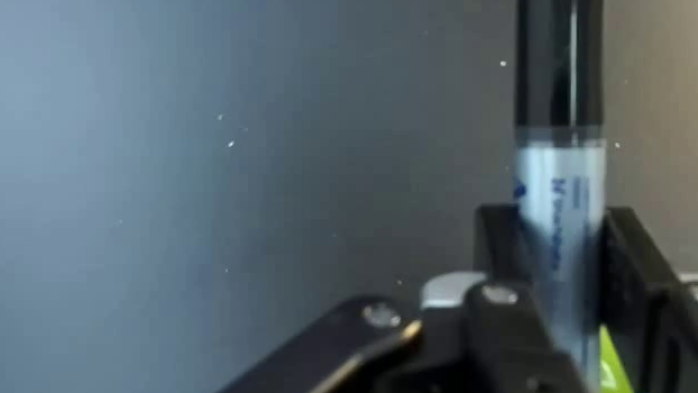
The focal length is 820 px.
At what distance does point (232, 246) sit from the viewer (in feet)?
0.998

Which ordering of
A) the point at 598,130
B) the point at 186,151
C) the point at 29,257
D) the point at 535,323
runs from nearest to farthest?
the point at 535,323 → the point at 598,130 → the point at 29,257 → the point at 186,151

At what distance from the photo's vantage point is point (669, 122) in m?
0.344

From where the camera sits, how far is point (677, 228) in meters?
0.321

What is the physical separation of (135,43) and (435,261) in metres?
0.151

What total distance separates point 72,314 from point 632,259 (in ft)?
0.679

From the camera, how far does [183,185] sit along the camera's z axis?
0.313m

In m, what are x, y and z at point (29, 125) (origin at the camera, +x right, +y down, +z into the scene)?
(-0.120, -0.027, 0.320)

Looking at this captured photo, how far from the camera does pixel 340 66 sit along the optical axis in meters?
0.343

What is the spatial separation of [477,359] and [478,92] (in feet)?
0.809

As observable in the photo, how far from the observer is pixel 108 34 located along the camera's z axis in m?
0.341

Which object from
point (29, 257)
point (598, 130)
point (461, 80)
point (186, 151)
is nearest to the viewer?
point (598, 130)

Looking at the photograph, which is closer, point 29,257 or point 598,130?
point 598,130

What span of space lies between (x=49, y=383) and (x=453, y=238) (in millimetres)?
148

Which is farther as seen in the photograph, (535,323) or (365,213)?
(365,213)

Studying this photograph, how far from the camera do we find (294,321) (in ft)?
0.961

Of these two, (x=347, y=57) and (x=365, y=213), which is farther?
(x=347, y=57)

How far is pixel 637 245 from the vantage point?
0.147 m

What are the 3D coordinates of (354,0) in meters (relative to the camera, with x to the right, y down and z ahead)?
(0.003, -0.086, 0.359)

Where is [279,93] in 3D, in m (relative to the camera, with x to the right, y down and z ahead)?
(-0.027, -0.042, 0.335)

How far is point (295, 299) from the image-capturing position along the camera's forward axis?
0.297 m

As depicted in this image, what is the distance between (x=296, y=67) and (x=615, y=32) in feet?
0.478

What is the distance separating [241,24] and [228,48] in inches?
0.55
